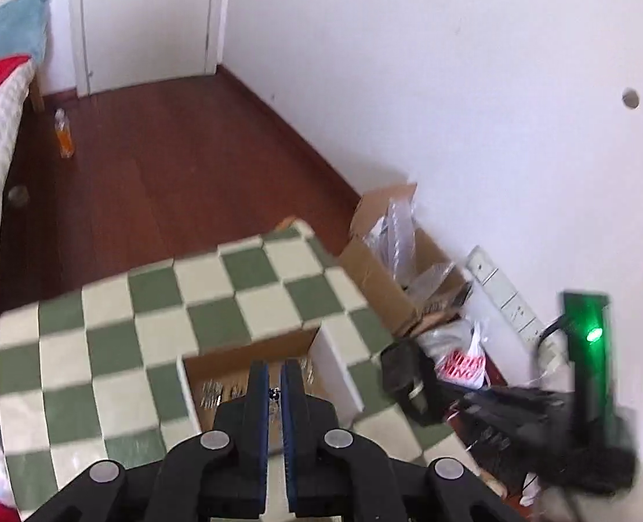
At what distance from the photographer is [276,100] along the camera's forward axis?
1.68 meters

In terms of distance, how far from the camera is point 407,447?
42.2 centimetres

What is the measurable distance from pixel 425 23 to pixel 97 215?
4.181ft

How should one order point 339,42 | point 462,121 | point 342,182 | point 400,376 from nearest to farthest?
point 400,376 → point 462,121 → point 339,42 → point 342,182

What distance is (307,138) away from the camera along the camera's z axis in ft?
5.15

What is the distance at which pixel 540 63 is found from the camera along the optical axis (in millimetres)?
635

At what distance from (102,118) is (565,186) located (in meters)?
2.02

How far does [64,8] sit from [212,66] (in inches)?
43.45

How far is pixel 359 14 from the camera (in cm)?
104.2

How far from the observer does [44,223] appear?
1012 millimetres

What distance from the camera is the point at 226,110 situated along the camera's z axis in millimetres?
1793

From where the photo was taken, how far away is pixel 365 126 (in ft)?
4.04

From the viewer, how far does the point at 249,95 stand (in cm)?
188.7

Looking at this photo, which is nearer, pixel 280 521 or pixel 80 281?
pixel 280 521

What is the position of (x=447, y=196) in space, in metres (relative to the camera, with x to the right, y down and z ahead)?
(0.387, -0.197, 1.023)

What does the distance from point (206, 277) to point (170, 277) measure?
0.179 ft

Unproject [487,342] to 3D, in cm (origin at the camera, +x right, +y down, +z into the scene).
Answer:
(52.8, 24.5, 101.4)

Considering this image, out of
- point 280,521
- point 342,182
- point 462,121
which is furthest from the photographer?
point 342,182

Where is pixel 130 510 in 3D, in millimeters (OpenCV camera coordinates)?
(-37, 52, 52)

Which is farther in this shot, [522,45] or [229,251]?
[522,45]

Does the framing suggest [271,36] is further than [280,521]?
Yes

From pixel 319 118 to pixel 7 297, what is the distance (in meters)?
1.38

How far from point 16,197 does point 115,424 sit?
4.067ft
